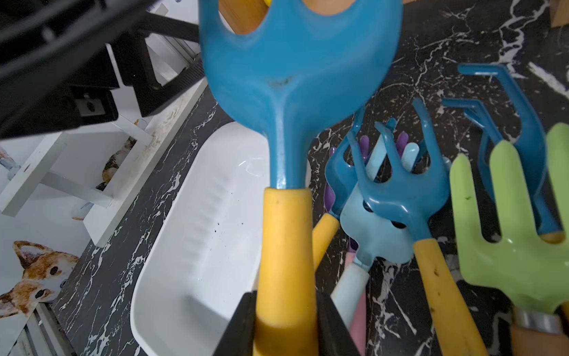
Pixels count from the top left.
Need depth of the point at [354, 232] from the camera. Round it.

8in

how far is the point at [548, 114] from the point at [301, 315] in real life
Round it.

10in

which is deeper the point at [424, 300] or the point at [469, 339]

The point at [424, 300]

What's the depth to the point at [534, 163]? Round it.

5in

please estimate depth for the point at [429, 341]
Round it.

7in

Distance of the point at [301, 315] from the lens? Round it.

3in

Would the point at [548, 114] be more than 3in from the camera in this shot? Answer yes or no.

Yes

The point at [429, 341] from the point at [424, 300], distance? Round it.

1in

